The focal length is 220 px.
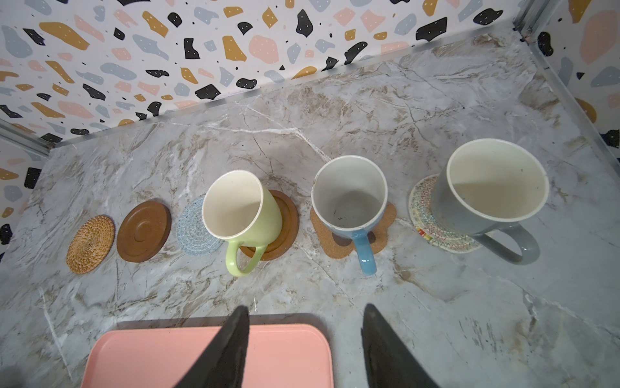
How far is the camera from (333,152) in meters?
0.38

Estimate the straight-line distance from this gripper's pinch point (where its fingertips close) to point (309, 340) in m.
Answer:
0.23

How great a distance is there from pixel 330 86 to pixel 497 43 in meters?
0.30

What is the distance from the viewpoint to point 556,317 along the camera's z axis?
0.24 metres

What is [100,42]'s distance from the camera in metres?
0.41

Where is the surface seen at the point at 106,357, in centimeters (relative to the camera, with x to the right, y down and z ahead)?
(-31.2, 24.4, 34.2)

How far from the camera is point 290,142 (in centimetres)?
41.5

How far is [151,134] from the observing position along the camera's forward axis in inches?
20.43

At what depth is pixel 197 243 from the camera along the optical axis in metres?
0.37

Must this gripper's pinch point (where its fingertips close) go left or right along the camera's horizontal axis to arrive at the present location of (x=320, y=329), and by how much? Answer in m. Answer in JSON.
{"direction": "right", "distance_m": 0.021}

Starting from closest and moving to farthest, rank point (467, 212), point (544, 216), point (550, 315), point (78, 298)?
point (467, 212) < point (550, 315) < point (544, 216) < point (78, 298)

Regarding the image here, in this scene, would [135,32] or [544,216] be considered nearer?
[544,216]

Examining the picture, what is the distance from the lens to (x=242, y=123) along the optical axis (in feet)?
1.52

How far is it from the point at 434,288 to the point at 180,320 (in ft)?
1.22

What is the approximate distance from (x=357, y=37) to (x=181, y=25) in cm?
33.4

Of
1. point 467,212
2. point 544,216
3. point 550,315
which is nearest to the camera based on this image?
point 467,212

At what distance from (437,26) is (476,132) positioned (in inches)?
9.20

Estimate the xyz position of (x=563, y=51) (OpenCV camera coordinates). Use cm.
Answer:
(44.4, -22.6, 37.4)

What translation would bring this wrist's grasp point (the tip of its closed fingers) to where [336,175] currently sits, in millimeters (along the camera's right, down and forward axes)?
(40, -70, 175)

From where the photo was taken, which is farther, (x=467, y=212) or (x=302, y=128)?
(x=302, y=128)

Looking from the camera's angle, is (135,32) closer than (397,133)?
No

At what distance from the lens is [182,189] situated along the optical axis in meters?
0.43

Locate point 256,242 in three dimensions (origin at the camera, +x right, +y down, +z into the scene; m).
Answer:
(-0.064, 0.063, 0.288)

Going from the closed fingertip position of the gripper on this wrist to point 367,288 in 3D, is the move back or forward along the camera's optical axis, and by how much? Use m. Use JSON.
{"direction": "forward", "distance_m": 0.199}

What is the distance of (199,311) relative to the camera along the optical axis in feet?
1.11

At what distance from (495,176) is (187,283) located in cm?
45.2

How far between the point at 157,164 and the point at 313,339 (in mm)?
455
